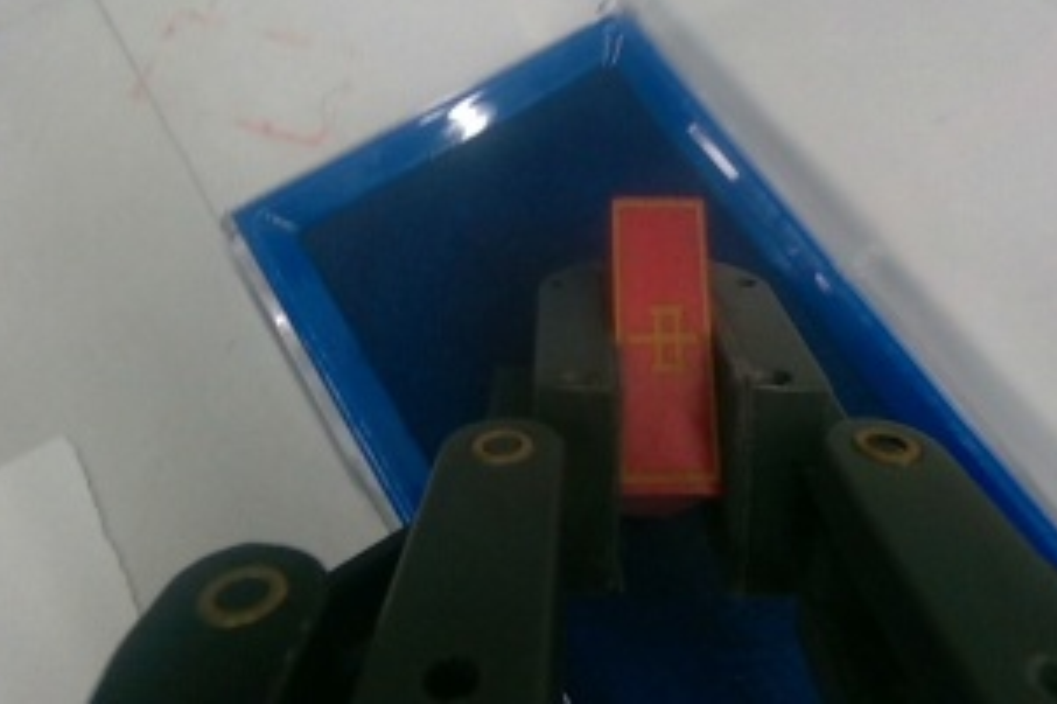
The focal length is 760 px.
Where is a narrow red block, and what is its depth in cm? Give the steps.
Position in the image: (659, 257)
Edge pixels: (657, 202), (671, 510)
Size in pixels = sqrt((671 - 657)**2 + (510 - 202)**2) = 308 px
True size ~ 3.7 cm
Depth = focal length * true size / size in pixels = 760 * 3.7 / 308 = 9.1 cm
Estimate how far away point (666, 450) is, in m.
0.084
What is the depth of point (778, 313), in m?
0.090
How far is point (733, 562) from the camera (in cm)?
7.9
